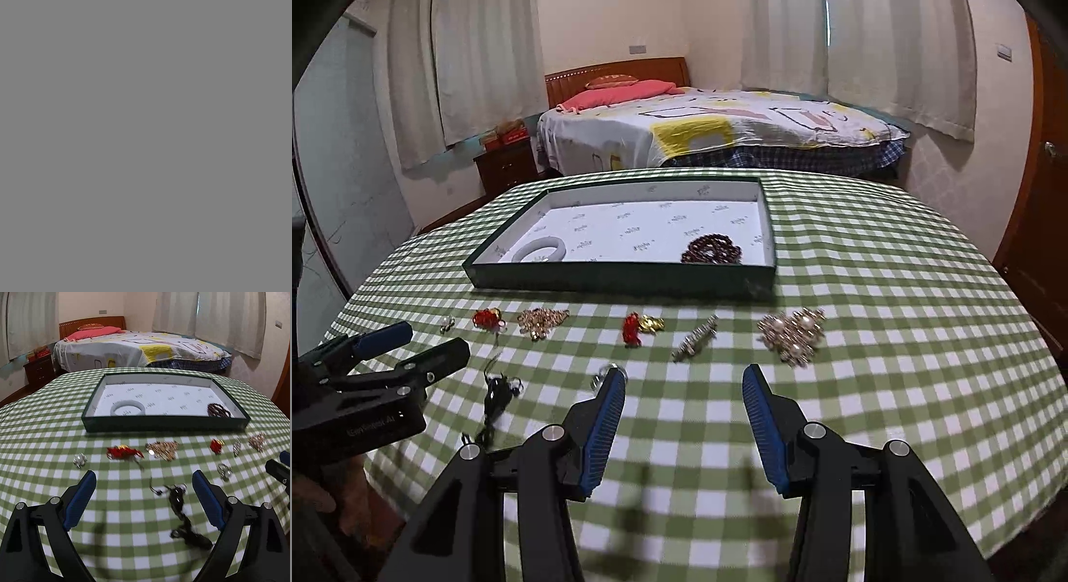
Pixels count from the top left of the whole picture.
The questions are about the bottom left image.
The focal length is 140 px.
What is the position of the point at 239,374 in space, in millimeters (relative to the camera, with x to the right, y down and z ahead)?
(1205, -789, 1316)

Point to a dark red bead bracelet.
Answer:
(219, 410)

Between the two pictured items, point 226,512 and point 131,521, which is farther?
point 131,521

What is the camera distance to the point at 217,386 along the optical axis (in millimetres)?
346

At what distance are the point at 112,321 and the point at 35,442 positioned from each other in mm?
2903

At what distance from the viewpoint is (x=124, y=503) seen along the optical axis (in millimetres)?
148

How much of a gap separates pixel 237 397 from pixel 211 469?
335 millimetres

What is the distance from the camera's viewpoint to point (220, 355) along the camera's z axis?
109.6 centimetres

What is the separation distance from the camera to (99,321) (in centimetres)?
177.8

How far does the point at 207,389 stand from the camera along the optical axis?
1.234ft

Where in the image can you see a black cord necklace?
(180, 506)

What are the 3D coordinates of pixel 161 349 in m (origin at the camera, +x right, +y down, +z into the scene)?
(0.081, -0.439, 0.592)

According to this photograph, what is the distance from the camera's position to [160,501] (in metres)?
0.153

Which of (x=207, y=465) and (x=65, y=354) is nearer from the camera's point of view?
(x=207, y=465)

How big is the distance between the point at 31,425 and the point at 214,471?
387 mm

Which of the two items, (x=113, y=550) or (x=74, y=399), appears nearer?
(x=113, y=550)

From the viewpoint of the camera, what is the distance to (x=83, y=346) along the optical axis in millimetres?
876

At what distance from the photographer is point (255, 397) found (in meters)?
0.399

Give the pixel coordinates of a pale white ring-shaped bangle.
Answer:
(128, 408)

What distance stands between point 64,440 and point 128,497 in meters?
0.153
